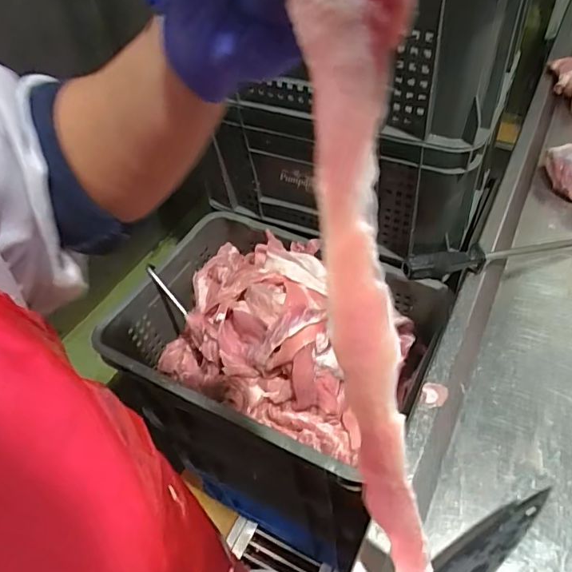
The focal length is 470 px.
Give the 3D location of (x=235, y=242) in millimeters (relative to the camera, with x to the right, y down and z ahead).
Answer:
(-97, -88, 962)

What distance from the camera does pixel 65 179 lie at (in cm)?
34.3

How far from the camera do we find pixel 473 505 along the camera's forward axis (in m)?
0.49

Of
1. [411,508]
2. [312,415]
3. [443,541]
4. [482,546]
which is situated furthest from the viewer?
[312,415]

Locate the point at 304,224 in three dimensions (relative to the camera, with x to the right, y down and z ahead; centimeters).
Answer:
(3.8, -11.6, 88.0)

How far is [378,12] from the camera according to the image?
178 millimetres

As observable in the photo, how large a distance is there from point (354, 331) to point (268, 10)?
0.17 m

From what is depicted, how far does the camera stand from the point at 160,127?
0.28m

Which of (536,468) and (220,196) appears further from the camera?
(220,196)

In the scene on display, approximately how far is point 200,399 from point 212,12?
566mm

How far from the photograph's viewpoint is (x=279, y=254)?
2.661ft

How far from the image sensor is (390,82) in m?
0.21

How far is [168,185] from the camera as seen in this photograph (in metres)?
0.32

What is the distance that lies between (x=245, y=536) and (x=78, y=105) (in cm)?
120.9

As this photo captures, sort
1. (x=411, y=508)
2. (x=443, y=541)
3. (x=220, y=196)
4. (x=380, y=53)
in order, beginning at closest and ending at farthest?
(x=380, y=53) → (x=411, y=508) → (x=443, y=541) → (x=220, y=196)

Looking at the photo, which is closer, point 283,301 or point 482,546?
point 482,546

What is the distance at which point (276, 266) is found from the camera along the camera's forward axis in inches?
31.69

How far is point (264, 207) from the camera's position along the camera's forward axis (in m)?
0.89

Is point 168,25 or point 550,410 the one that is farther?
point 550,410

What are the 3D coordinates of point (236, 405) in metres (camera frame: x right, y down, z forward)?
(-0.070, 0.176, 0.721)

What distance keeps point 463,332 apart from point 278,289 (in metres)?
0.31

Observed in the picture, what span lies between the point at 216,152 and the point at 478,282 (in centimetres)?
49.8

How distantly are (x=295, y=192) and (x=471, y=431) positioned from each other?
506 mm
